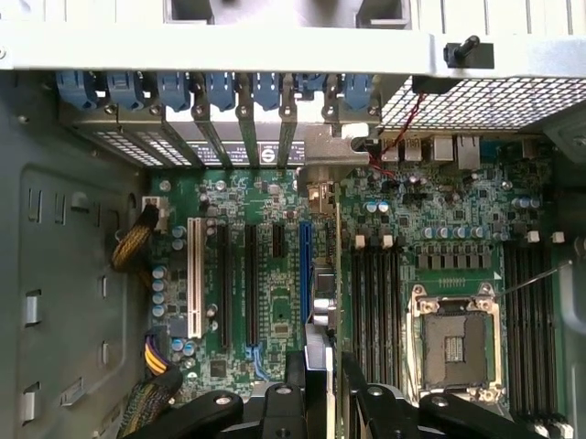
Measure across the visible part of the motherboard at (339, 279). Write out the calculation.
Real span ≈ 31.0 cm
Opposite edges: (151, 279), (550, 279)
Apparent span = 550 - 151 = 399 px
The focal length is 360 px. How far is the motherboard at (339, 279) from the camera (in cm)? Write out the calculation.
Distance = focal length · real span / apparent span = 360 · 31.0 / 399 = 28.0 cm
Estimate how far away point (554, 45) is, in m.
0.134
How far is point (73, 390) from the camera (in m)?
0.175
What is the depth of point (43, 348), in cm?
15.2
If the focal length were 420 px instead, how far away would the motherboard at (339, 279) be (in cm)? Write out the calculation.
Distance = focal length · real span / apparent span = 420 · 31.0 / 399 = 32.6 cm
